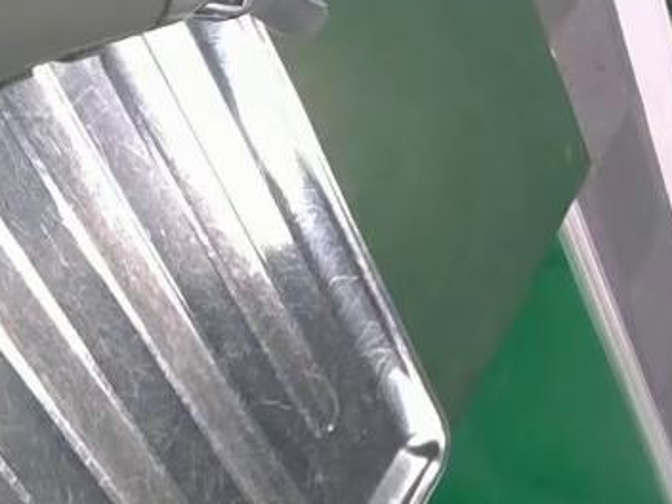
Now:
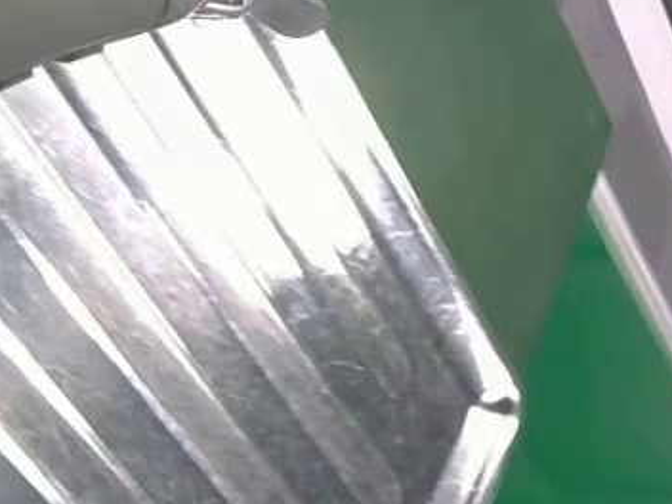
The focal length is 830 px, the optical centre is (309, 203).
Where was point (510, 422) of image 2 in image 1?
[433, 465]
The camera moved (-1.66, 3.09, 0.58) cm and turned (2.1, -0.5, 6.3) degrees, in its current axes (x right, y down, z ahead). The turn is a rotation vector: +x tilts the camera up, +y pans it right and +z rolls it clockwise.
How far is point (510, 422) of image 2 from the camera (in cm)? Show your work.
Match in image 1: (433, 465)
Lens distortion: small
Without the rotation = (433, 465) rotated by (-2.1, 0.5, -6.3) degrees = (472, 483)
Disparity in y = 483 − 422 = 61 px
Pixels from centre = 483 − 203 = 280 px
Depth = (focal length × move down − pixels from centre × move ahead) / disparity = (830 × 3.09 − 280 × 0.58) / 61 = (2564.7 − 162.4) / 61 = 2402.3 / 61 = 39.4 cm
